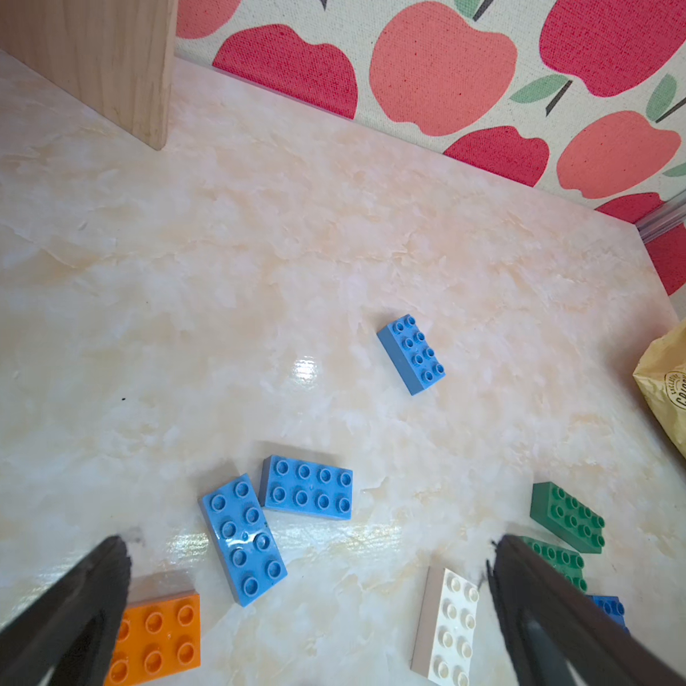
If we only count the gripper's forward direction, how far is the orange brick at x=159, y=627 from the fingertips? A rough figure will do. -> 5 cm.
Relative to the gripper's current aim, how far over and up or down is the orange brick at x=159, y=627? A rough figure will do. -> Left 8 cm; down 14 cm.
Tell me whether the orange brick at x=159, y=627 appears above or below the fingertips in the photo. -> Below.
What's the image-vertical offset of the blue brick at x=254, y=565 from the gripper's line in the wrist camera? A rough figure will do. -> Down 14 cm.
